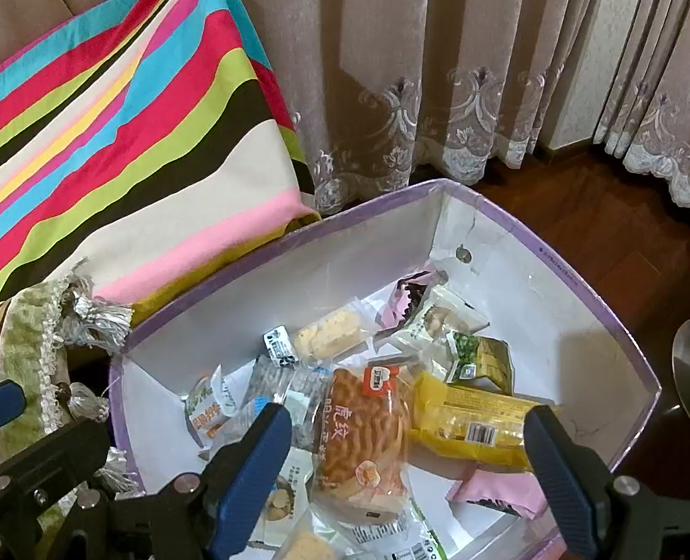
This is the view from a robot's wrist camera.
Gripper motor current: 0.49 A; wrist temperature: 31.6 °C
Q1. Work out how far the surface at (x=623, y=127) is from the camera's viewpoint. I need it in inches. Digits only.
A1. 42.0

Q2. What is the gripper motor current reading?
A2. The gripper motor current reads 0.49 A.

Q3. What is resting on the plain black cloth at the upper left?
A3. The cloth at the upper left isn't plain black; it has stripes in many colours.

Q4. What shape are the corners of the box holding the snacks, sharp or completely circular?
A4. The box has distinct corners joined by gently curved sides, rather than being circular.

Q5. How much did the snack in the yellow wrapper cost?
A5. The photo can't tell us what the snack in the yellow wrapper cost.

